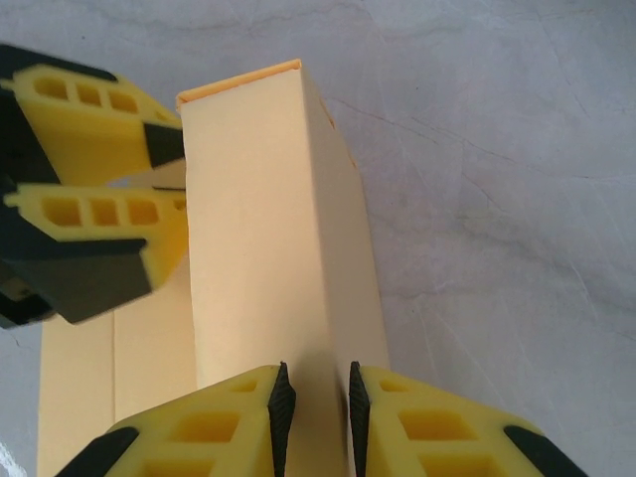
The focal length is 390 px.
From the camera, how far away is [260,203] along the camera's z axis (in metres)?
0.108

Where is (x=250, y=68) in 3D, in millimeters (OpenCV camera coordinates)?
(-38, -104, 235)

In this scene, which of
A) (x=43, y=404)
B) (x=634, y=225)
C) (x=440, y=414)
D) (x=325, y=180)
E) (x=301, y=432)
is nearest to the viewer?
(x=440, y=414)

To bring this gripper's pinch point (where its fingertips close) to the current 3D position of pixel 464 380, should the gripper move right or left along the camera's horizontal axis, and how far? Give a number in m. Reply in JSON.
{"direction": "right", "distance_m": 0.067}

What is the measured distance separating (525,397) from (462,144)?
121 millimetres

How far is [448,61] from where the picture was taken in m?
0.207

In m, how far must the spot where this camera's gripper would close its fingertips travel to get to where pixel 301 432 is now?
0.012

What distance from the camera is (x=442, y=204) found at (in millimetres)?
193

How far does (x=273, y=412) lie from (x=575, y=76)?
0.701ft

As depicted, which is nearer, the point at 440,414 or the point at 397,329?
the point at 440,414

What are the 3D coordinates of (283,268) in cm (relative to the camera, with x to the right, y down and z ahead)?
(-0.8, 0.8, 10.2)

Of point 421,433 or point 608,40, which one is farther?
point 608,40

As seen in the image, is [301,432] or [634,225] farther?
[634,225]

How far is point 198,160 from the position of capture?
116mm

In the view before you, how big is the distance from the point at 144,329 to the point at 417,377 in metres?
0.133

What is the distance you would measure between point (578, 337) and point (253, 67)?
221mm

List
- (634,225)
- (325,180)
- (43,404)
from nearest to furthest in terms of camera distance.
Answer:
(325,180) → (634,225) → (43,404)

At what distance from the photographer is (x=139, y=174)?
19.0cm

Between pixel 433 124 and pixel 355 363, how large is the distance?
0.153 m

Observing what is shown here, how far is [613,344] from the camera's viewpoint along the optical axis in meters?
0.165

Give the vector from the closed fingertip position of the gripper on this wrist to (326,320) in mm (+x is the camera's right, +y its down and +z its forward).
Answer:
(2, -15, 4)

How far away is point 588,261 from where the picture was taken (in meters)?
0.173

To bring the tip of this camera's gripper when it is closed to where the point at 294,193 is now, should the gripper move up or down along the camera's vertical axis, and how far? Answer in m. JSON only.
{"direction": "up", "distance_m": 0.048}

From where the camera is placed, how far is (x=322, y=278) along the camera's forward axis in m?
0.099

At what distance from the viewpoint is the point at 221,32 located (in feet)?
0.805

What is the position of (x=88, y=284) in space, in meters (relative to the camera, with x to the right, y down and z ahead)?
(-0.073, 0.015, 0.126)
